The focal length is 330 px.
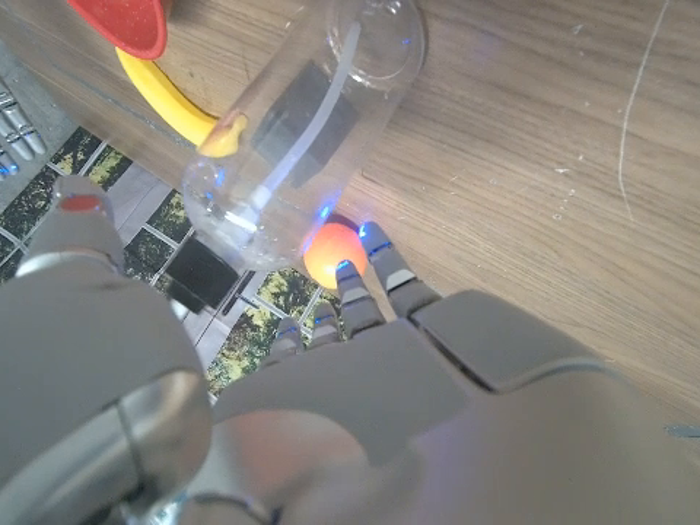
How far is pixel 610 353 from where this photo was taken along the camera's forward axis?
323 millimetres

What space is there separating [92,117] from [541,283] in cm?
89.5

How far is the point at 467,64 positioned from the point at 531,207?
0.101m

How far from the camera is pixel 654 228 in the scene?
8.23 inches

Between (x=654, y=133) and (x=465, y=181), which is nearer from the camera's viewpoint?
(x=654, y=133)

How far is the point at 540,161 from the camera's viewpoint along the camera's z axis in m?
0.211

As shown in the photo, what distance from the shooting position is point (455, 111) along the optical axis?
0.214 meters

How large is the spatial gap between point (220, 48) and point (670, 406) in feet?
1.633

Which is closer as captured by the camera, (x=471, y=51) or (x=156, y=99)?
(x=471, y=51)

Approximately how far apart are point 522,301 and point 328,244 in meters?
0.196

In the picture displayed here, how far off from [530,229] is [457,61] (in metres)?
0.125

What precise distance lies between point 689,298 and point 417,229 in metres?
0.180

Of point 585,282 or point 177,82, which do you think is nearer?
point 585,282

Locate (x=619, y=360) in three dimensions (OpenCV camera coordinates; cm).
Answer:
(23.3, 8.0, 32.3)

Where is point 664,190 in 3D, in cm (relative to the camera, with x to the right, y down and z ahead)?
(15.6, -3.3, 19.1)

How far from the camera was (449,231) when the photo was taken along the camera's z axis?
0.308 meters

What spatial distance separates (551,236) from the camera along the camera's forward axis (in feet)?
0.829

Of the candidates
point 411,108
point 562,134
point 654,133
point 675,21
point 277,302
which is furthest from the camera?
point 277,302

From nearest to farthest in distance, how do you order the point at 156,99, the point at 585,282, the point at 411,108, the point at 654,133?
the point at 654,133, the point at 411,108, the point at 585,282, the point at 156,99

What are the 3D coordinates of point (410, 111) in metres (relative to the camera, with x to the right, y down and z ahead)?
(0.039, -0.093, 0.230)

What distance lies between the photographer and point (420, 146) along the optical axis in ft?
0.818

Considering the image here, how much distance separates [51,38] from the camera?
0.470 meters

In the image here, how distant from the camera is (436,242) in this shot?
1.089ft
